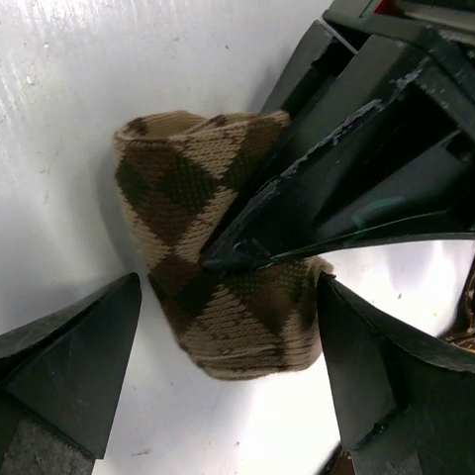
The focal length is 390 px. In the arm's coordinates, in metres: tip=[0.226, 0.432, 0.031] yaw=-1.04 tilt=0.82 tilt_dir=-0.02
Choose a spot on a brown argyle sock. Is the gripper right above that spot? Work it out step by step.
Brown argyle sock: at (244, 327)
Where the gripper would land: (226, 283)
Error right in the picture ~ -0.005 m (as if seen from straight overhead; perspective puts the point's pixel right of the landing spot)
Error up in the picture ~ -0.006 m
Picture right, in the arm's axes = (cos(yaw), sin(yaw)) = (cos(-1.04), sin(-1.04)) = (0.506, -0.862)
Picture up, in the arm's axes = (-sin(yaw), cos(yaw)) = (0.862, 0.506)
Move = error right * picture right + error up * picture up = -0.005 * (0.506, -0.862) + (-0.006) * (0.862, 0.506) = (-0.008, 0.001) m
Target = tip + move = (0.226, 0.432) + (-0.008, 0.001) = (0.218, 0.433) m
Distance to move = sqrt((-0.008)**2 + 0.001**2) = 0.008 m
Lined up (within 0.02 m)? 0.008 < 0.02, so yes
